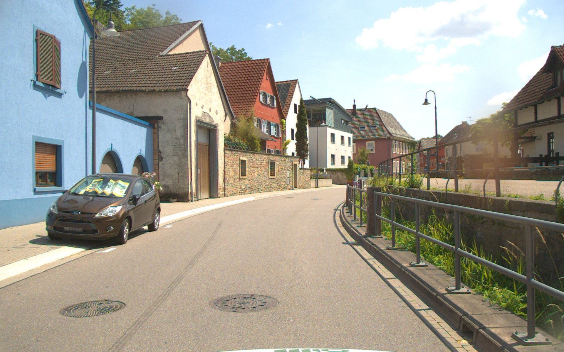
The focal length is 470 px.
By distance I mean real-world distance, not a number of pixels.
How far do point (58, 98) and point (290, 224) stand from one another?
8.17 metres

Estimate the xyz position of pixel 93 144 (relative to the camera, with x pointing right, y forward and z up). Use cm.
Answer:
(-678, 1667, 95)

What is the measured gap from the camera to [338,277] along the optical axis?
23.7 feet

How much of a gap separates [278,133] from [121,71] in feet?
72.1

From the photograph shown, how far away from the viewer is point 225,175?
97.8ft

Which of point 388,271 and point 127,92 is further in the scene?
point 127,92

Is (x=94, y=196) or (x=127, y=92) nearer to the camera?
(x=94, y=196)

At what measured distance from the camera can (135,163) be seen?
2241 cm

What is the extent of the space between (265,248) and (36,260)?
433cm

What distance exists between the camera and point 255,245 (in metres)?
10.5

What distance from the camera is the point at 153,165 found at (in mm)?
24360

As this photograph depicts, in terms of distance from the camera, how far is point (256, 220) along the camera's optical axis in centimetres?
1609

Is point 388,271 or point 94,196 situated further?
point 94,196

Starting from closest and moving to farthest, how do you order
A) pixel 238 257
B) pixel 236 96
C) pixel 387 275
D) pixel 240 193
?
pixel 387 275 < pixel 238 257 < pixel 240 193 < pixel 236 96

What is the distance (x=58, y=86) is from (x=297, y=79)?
3928 centimetres

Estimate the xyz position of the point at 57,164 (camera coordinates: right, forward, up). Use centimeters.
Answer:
(-722, 1494, 26)

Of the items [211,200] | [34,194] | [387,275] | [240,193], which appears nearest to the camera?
[387,275]

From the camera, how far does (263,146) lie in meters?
39.7

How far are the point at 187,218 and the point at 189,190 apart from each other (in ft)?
24.2

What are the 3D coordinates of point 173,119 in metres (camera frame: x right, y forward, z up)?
(-5.80, 24.31, 2.62)

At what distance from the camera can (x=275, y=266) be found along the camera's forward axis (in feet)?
26.5

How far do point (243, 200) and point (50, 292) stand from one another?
2121 cm

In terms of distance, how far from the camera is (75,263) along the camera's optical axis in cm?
825
